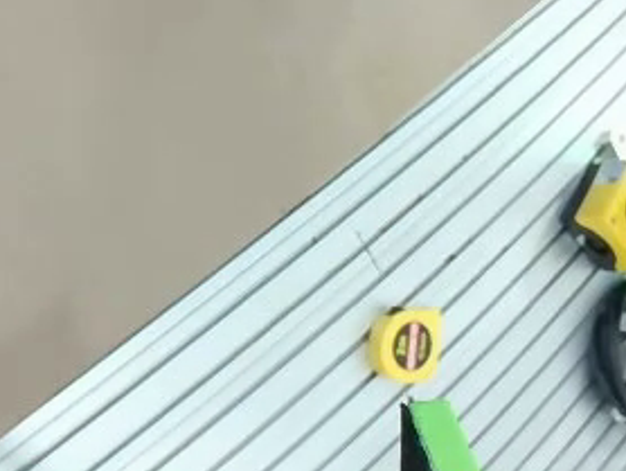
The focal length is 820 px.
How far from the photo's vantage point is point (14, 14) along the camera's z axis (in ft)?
1.25

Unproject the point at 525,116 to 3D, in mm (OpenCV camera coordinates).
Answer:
(200, -108, 742)

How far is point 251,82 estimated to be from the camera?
1.465 ft

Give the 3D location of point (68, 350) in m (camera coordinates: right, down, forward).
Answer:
(-0.121, 0.058, 0.395)

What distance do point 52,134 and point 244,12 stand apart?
0.13 meters

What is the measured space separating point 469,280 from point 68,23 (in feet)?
1.42

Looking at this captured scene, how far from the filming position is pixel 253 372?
1.985 ft

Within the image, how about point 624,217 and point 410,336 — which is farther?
point 624,217

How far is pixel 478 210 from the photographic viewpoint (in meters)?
0.71

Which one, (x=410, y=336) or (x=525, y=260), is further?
(x=525, y=260)

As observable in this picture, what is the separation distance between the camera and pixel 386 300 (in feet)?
2.18

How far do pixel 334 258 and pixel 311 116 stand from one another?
0.634ft

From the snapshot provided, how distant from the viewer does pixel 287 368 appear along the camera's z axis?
2.032 feet

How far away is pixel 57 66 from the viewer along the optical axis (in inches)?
15.42

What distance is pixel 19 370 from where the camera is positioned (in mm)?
383

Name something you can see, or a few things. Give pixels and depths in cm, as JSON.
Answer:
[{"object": "slotted rail", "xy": [341, 312], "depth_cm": 64.3}]

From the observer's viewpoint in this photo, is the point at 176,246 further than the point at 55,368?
Yes

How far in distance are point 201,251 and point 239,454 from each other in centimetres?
23.0
